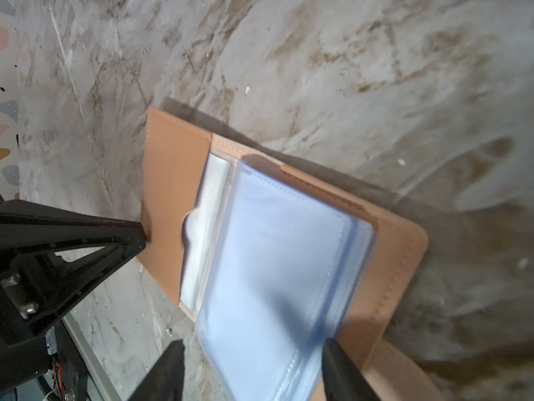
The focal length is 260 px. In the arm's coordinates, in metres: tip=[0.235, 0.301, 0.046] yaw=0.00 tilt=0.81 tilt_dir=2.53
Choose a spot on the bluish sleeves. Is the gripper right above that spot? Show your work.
Bluish sleeves: at (272, 263)
Going straight down, the gripper lands at: (284, 334)
Offset right in the image: about -0.006 m
Offset up in the image: about 0.027 m
Image right, in the arm's axes = (cos(yaw), sin(yaw)) = (cos(0.00), sin(0.00)) = (1.000, 0.000)
Image up, in the arm's axes = (-sin(yaw), cos(yaw)) = (0.000, 1.000)
Move = offset right * image right + offset up * image up = -0.006 * (1.000, 0.000) + 0.027 * (0.000, 1.000) = (-0.006, 0.027) m
Goal = tip + move = (0.235, 0.301) + (-0.006, 0.027) = (0.229, 0.328) m
Length of the move = sqrt((-0.006)^2 + 0.027^2) = 0.028 m
Lined up (within 0.02 m)? 0.028 >= 0.02, so no
